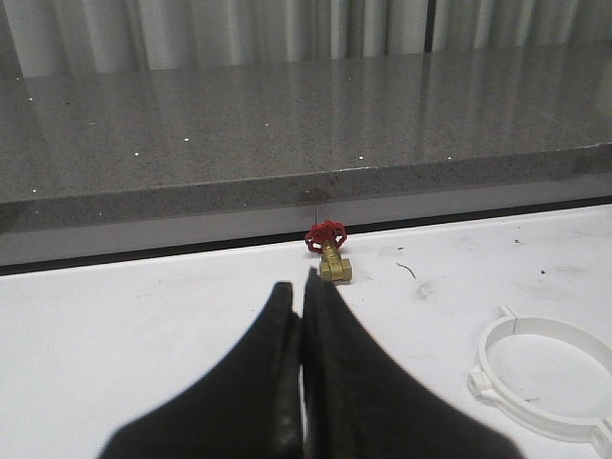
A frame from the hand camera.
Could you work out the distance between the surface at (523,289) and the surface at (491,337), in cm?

10.2 centimeters

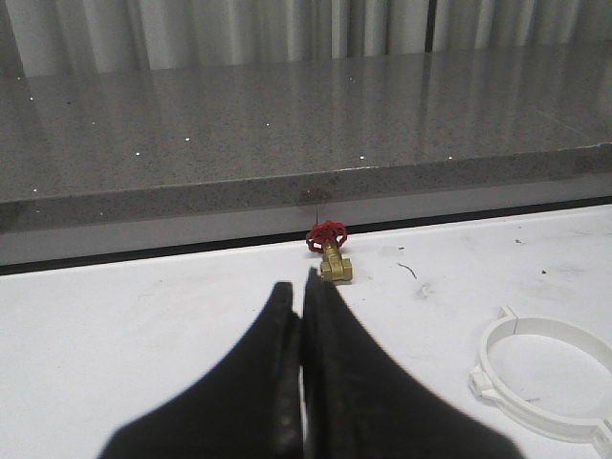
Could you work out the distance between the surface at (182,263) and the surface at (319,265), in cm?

17.0 centimeters

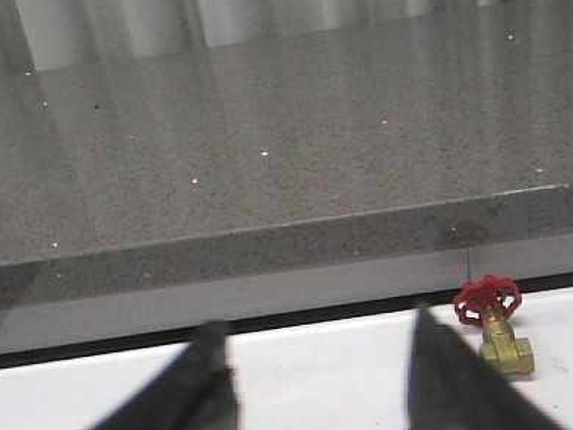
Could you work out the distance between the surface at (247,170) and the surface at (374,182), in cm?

13.0 centimeters

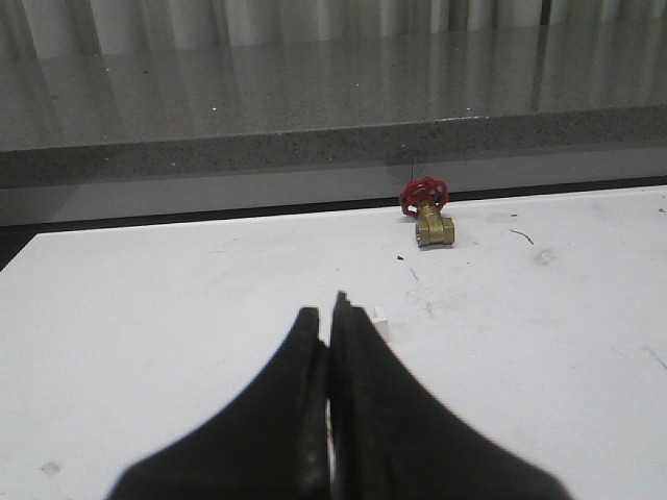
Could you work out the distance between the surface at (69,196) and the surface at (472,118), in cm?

44.2 centimeters

